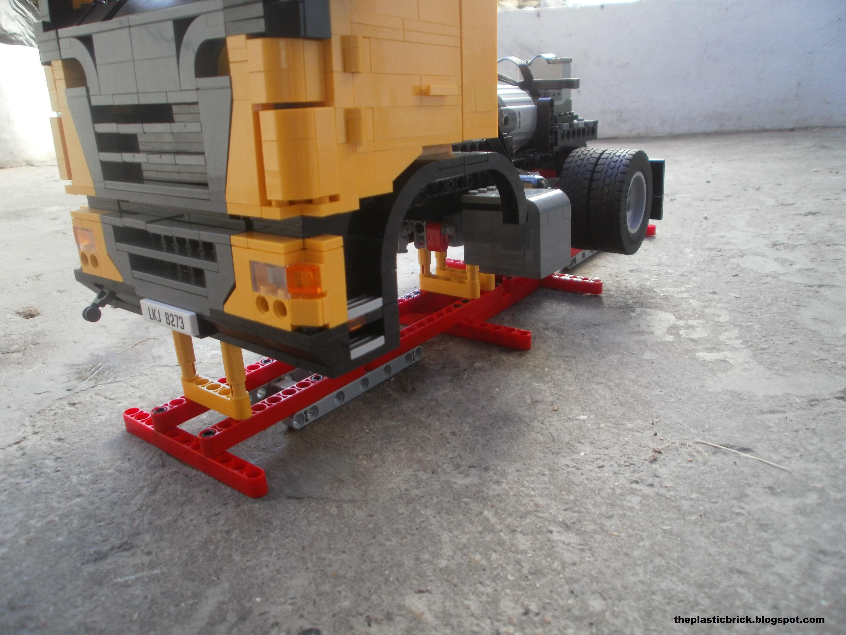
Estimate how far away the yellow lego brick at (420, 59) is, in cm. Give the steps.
Edges: (370, 55), (460, 60)
Physical size: about 2.9 cm
Apparent size = sqrt((460 - 370)^2 + (60 - 55)^2) = 90 px
Focal length: about 640 px
Distance from the camera = focal length * physical size / apparent size = 640 * 2.9 / 90 = 20.6 cm
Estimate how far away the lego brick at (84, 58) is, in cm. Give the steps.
Edges: (81, 42), (90, 94)
Physical size: about 1.9 cm
Apparent size = sqrt((90 - 81)^2 + (94 - 42)^2) = 53 px
Distance from the camera = focal length * physical size / apparent size = 640 * 1.9 / 53 = 22.9 cm
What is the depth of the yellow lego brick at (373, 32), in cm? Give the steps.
Edges: (350, 30), (403, 32)
Physical size: about 1.6 cm
Apparent size = sqrt((403 - 350)^2 + (32 - 30)^2) = 53 px
Distance from the camera = focal length * physical size / apparent size = 640 * 1.6 / 53 = 19.3 cm
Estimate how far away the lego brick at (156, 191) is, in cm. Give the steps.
Edges: (104, 185), (209, 193)
Physical size: about 3.7 cm
Apparent size = sqrt((209 - 104)^2 + (193 - 185)^2) = 105 px
Distance from the camera = focal length * physical size / apparent size = 640 * 3.7 / 105 = 22.6 cm
